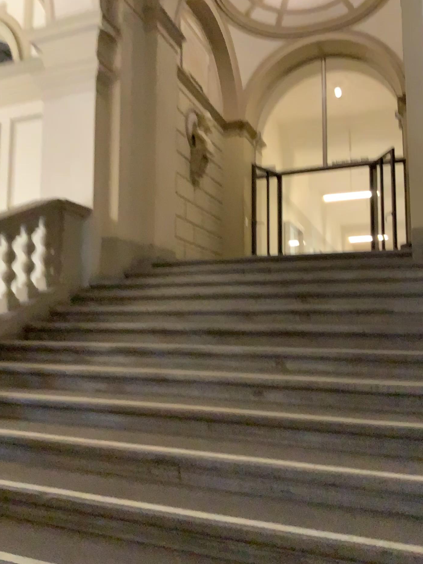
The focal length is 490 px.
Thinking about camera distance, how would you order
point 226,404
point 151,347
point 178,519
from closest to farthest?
1. point 178,519
2. point 226,404
3. point 151,347

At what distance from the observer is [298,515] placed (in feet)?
6.15

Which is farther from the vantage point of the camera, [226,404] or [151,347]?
[151,347]

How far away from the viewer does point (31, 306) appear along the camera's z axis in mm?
4421

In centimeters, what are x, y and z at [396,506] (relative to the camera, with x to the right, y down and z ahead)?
(72, 87, 188)

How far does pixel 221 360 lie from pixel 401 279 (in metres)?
1.67

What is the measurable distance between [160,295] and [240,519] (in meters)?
2.87

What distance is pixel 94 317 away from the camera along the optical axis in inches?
167

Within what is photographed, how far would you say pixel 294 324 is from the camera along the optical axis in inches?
139

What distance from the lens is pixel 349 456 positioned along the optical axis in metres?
2.18

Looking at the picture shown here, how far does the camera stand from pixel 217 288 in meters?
4.42

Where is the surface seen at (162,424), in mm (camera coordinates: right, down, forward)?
(-266, 780, 2664)

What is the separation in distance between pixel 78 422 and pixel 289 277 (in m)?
2.31

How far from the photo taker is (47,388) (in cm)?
316

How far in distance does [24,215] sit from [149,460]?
2.87m

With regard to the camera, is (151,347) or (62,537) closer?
(62,537)

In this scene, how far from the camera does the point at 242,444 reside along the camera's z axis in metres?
2.38

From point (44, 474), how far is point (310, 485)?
1245 mm

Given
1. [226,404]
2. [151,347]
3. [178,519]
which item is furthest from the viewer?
[151,347]

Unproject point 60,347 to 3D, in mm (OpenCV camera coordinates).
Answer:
(-1141, 495, 3683)

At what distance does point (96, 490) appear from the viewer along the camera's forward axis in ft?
7.07

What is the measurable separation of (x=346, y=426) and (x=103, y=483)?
118cm
